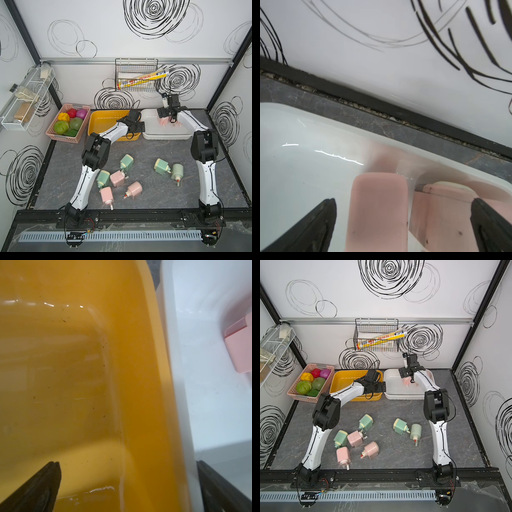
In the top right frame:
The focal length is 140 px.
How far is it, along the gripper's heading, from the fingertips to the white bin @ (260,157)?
0.064 m.
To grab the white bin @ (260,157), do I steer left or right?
Left.
